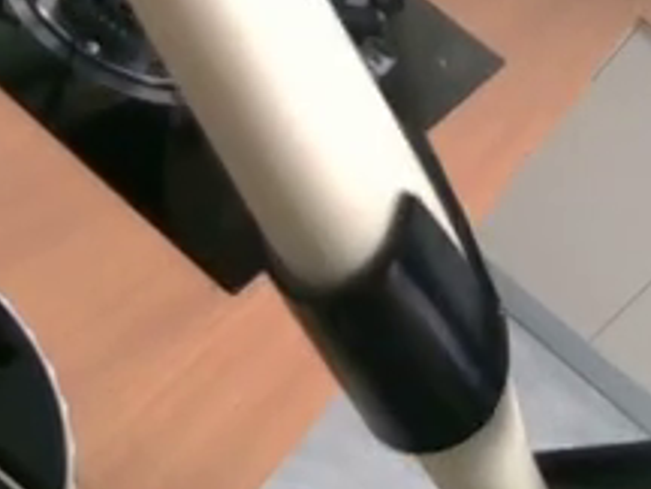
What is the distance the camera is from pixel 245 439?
23.73 inches

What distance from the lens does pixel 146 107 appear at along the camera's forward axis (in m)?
0.79

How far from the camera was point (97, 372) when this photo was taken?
0.57m

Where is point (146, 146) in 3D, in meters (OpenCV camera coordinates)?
(-0.139, -0.077, 0.753)

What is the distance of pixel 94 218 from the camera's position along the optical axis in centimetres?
66.4

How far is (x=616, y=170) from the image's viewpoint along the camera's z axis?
2.03m

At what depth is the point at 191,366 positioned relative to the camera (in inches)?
24.25

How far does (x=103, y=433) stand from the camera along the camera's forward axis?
538mm

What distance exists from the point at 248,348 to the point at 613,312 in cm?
161.3

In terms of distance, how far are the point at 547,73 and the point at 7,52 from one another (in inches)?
32.94

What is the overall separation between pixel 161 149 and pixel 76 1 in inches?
5.67

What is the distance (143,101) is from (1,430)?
0.56m

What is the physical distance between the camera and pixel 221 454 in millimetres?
580

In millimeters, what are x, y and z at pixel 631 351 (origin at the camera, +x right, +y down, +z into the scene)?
(643, 222, 2128)

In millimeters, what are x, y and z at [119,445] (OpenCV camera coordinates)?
(-113, 109, 539)

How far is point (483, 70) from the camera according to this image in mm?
1216
